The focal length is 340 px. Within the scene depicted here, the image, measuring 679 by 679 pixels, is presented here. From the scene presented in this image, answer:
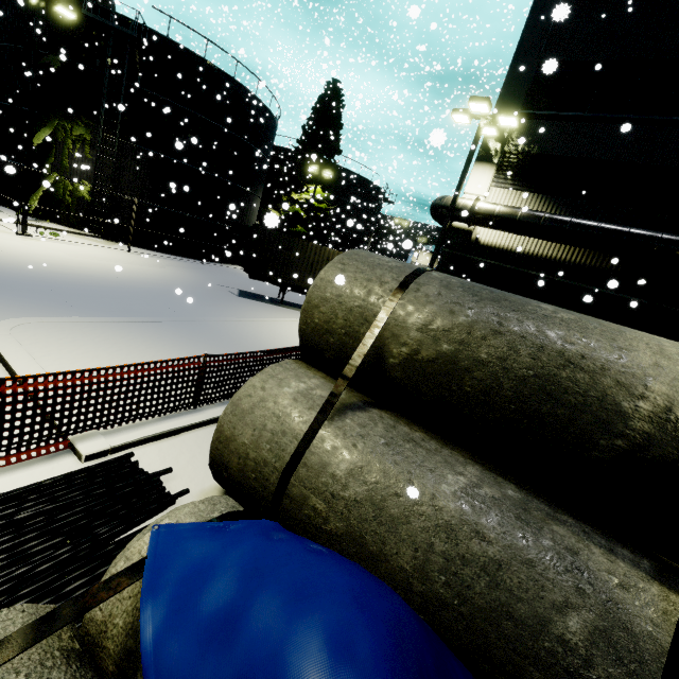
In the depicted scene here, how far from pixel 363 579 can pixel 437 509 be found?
1.88 meters

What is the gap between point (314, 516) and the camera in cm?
340

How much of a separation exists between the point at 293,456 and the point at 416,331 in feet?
6.37

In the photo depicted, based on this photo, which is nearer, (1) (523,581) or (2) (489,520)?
(1) (523,581)

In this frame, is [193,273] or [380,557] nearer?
[380,557]

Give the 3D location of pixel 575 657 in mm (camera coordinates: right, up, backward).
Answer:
(1650, -2221, -2373)

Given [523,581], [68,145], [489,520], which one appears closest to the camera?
[523,581]

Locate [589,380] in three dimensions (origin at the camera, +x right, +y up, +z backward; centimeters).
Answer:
(229, -37, -311)

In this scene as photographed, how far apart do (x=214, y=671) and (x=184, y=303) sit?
45.7 feet

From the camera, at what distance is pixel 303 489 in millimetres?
3494

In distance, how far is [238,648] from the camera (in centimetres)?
121

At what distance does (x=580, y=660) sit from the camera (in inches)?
92.9

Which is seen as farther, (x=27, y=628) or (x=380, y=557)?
(x=380, y=557)

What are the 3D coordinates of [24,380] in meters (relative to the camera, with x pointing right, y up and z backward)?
(-3.68, -0.48, -3.97)

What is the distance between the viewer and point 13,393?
153 inches

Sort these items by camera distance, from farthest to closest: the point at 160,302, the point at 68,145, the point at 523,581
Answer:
the point at 68,145
the point at 160,302
the point at 523,581

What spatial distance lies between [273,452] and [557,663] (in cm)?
285

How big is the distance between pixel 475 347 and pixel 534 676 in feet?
8.50

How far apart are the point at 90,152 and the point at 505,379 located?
26.2m

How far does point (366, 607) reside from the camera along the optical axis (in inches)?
50.8

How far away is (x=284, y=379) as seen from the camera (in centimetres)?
437

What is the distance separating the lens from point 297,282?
60.5 feet

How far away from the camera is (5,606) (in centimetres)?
283
